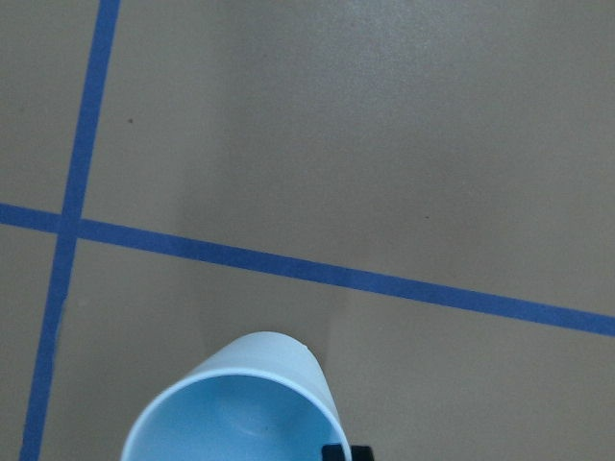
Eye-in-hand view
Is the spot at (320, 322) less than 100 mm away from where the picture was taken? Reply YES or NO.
NO.
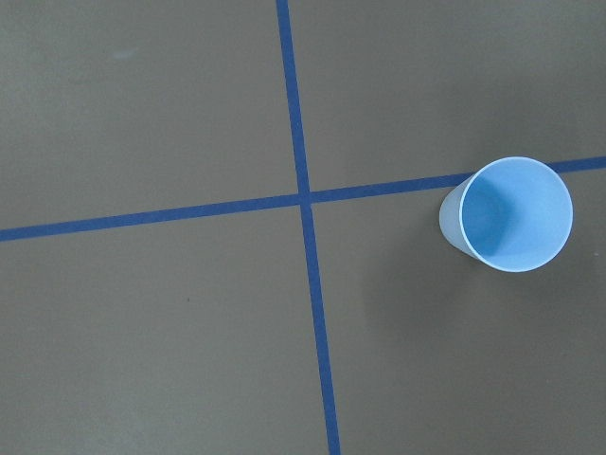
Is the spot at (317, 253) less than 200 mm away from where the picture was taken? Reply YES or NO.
NO.
